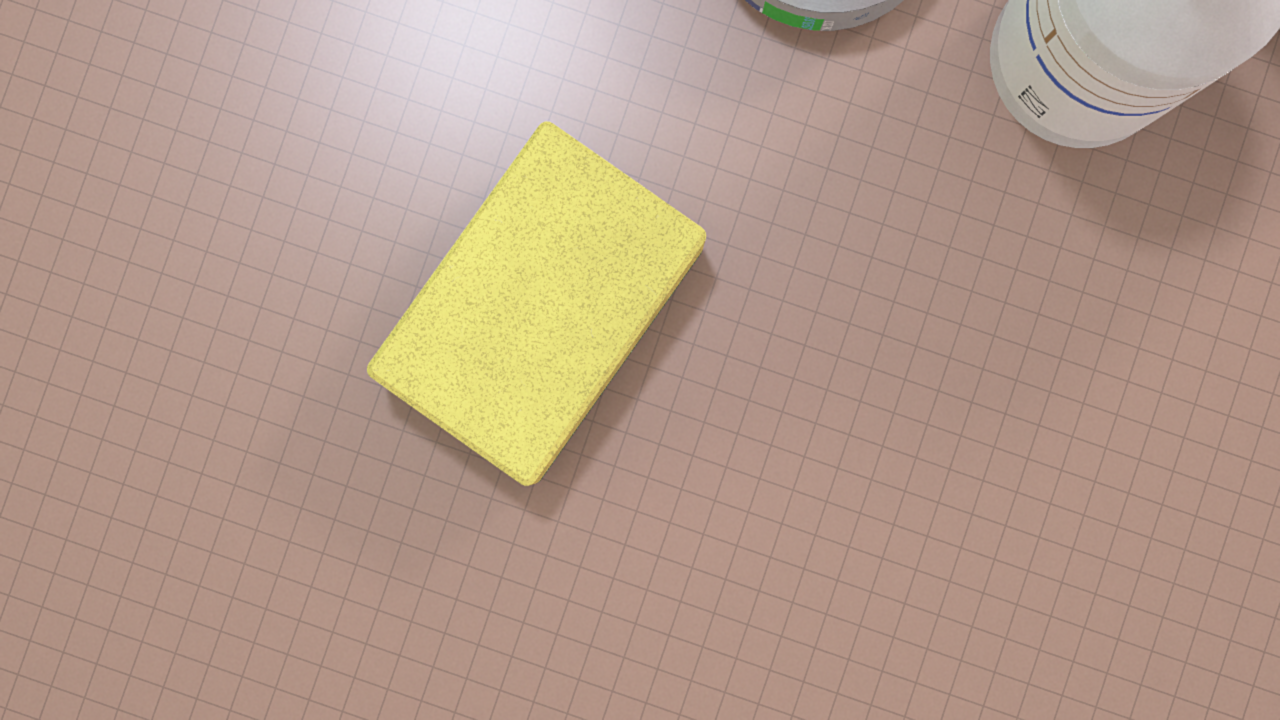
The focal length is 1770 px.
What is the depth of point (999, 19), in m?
0.632
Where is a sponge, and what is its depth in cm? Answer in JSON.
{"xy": [538, 304], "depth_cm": 59.5}
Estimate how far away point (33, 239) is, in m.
0.636
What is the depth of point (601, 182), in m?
0.597
